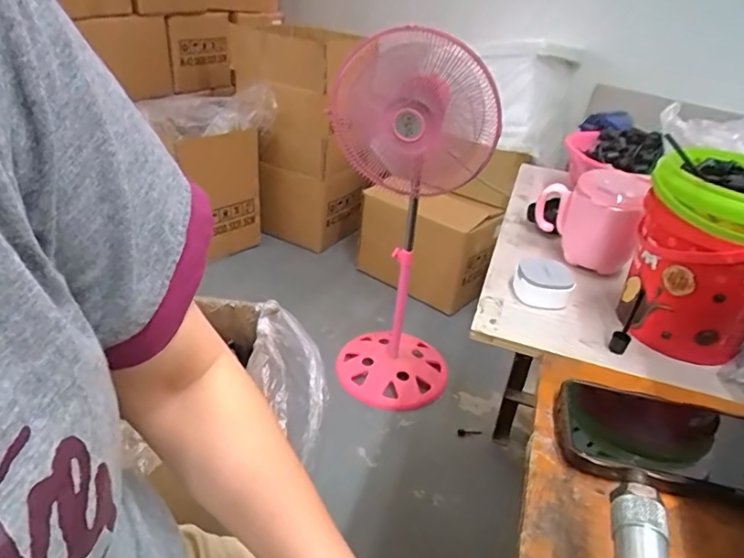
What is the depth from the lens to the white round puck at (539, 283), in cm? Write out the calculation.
Edges: (511, 284), (575, 284)
True size across the view ~ 6.3 cm
Size in pixels = 575 - 511 = 64 px
Focal length ~ 530 px
Depth = focal length * true size / size in pixels = 530 * 6.3 / 64 = 52.2 cm
